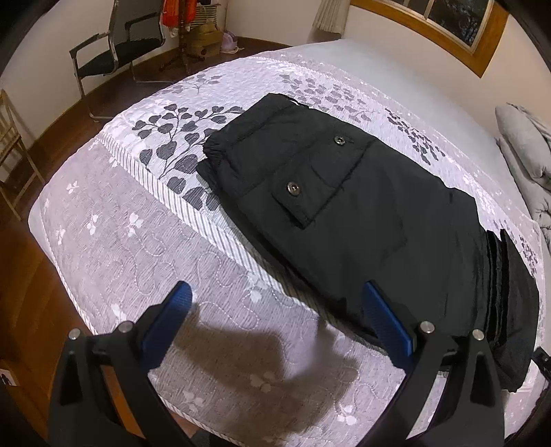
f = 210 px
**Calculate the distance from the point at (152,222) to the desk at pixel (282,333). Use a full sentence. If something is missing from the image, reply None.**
None

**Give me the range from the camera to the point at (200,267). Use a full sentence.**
Seen from the camera, the point at (200,267) lies at a depth of 0.169 m.

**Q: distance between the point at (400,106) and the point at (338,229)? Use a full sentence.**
Measured in 3D, the distance from the point at (400,106) to the point at (338,229) is 0.593 m.

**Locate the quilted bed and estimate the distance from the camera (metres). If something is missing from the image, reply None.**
(138,248), 0.162 m

